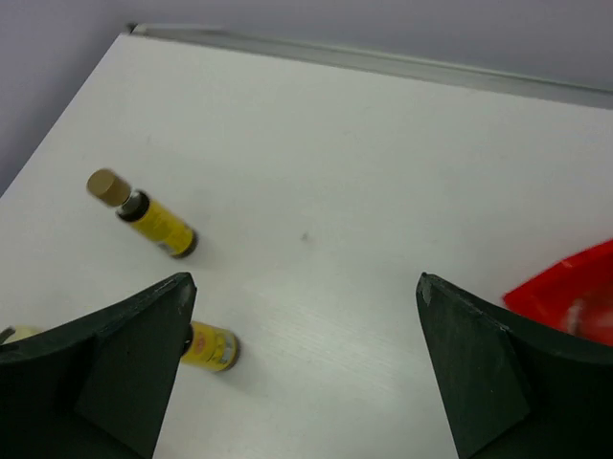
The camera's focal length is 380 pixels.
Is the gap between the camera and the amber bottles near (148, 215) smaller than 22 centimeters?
no
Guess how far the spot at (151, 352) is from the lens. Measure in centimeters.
11.0 centimeters
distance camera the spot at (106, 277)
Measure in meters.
0.468 meters
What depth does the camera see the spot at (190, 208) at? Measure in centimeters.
48.3 centimeters
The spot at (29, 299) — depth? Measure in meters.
0.478 meters
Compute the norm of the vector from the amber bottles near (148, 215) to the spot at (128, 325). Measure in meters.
0.300 meters
